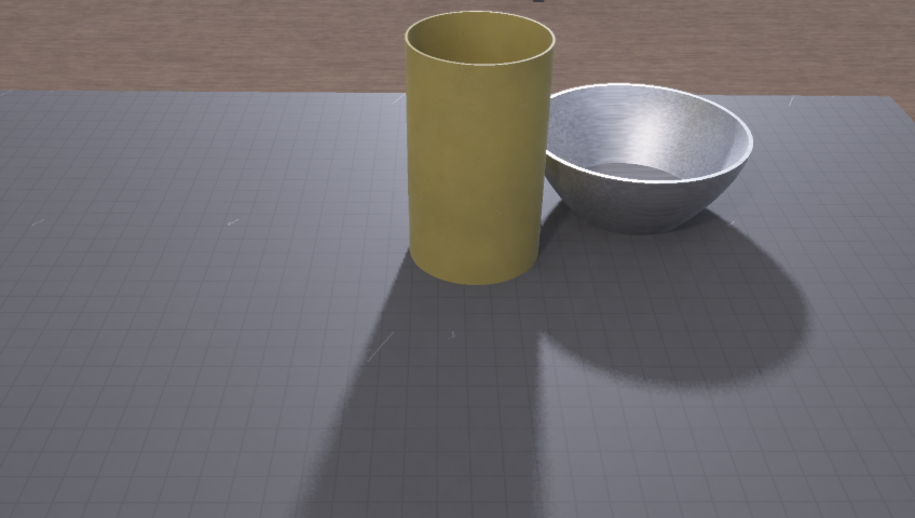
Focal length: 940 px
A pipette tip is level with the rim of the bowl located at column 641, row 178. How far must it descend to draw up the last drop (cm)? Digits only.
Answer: 3.9
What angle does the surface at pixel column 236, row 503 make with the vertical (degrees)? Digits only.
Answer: 90
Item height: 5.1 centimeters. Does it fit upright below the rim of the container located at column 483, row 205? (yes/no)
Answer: yes
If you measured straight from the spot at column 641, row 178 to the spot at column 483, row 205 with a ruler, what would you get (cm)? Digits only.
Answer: 13.9
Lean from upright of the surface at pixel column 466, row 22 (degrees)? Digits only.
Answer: 0
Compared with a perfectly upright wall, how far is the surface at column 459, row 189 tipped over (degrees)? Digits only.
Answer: 0
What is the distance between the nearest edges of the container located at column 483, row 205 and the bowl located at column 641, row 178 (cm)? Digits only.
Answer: 0.6
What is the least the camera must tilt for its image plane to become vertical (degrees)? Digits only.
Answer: 34
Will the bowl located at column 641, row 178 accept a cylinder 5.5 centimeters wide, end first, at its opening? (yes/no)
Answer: yes
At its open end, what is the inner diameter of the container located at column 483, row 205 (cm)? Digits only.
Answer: 6.5
